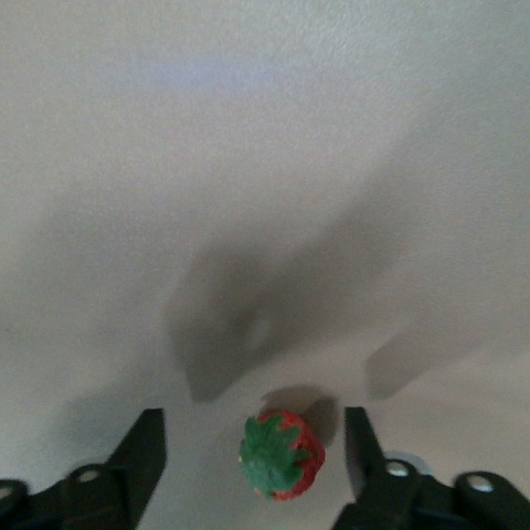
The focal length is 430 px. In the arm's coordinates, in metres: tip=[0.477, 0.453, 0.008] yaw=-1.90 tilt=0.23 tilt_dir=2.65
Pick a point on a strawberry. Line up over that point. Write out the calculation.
Strawberry: at (282, 453)
Spot straight below the gripper: (255, 422)
Gap right in the picture ≈ 0.011 m
Gap up in the picture ≈ 0.002 m
Picture right, in the arm's axes = (cos(yaw), sin(yaw)) = (cos(-1.90), sin(-1.90)) = (-0.323, -0.946)
Picture up, in the arm's axes = (-sin(yaw), cos(yaw)) = (0.946, -0.323)
Move = gap right × picture right + gap up × picture up = 0.011 × (-0.323, -0.946) + 0.002 × (0.946, -0.323) = (-0.002, -0.011) m
Goal = tip + move = (0.477, 0.453) + (-0.002, -0.011) = (0.475, 0.442) m
Length of the move = √((-0.002)² + (-0.011)²) = 0.011 m
Lined up before moving (within 0.02 m)? 0.011 < 0.02, so yes
